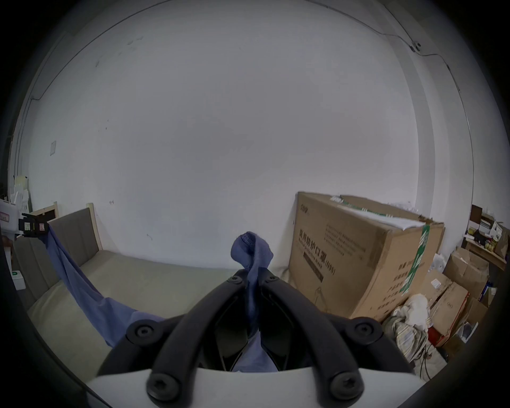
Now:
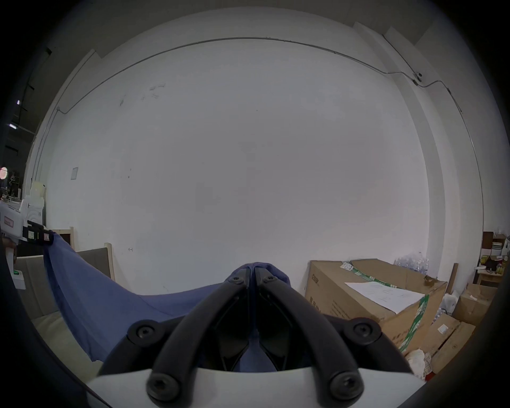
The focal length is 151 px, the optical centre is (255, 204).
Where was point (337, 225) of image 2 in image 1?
[325, 157]
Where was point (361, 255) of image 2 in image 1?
[351, 193]
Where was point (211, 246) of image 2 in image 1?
[192, 180]
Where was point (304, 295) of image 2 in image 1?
[293, 231]
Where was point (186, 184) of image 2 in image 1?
[165, 120]
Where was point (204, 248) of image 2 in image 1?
[185, 183]
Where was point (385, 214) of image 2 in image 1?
[374, 155]
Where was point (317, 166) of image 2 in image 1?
[303, 97]
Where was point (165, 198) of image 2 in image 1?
[144, 137]
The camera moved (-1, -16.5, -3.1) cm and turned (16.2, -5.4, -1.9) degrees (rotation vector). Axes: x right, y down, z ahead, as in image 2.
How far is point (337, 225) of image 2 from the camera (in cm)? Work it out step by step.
Match in image 1: (325, 157)
Lens distortion: too large to triangulate
Depth by eye ≈ 84.7 cm
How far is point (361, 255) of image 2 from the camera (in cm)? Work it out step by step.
Match in image 1: (351, 193)
Lens distortion: too large to triangulate
Depth by eye ≈ 82.8 cm
